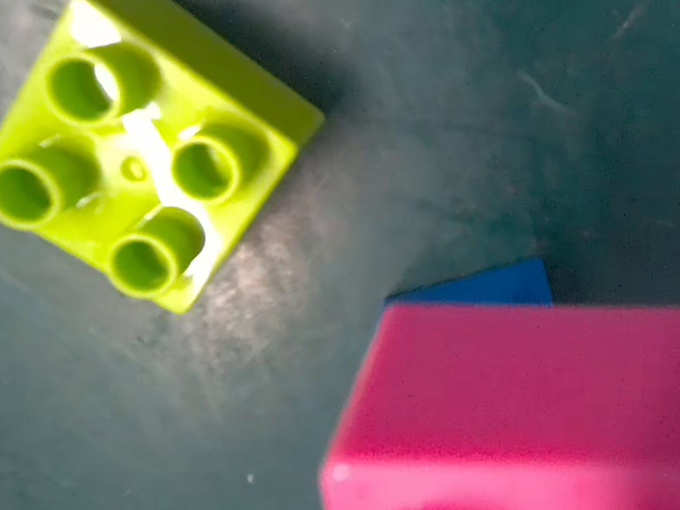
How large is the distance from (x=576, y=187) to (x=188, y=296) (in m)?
0.066

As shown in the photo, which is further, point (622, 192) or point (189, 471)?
point (189, 471)

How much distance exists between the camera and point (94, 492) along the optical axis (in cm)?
14.2

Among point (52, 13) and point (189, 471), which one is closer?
point (52, 13)

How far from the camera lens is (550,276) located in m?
0.109

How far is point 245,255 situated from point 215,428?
0.119 feet

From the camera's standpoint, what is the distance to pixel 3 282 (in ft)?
0.416

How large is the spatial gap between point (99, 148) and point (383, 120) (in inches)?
1.60

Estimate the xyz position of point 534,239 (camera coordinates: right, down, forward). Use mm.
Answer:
(37, -3, 107)

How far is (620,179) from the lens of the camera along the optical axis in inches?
3.91

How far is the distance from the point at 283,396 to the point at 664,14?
99mm

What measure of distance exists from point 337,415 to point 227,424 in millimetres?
21

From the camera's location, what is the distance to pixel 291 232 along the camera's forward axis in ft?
0.375

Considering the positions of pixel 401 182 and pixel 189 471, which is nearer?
pixel 401 182

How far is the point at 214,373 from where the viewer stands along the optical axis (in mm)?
128

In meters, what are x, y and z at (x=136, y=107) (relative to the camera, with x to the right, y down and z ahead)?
(-0.025, -0.018, 0.088)

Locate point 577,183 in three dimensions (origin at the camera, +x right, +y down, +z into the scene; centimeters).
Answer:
(4.3, -1.2, 10.1)

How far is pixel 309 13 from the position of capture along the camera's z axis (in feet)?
0.327

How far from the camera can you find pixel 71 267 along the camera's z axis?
0.124 metres

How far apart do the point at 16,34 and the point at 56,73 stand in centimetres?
3.0

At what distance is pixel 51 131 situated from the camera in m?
0.093
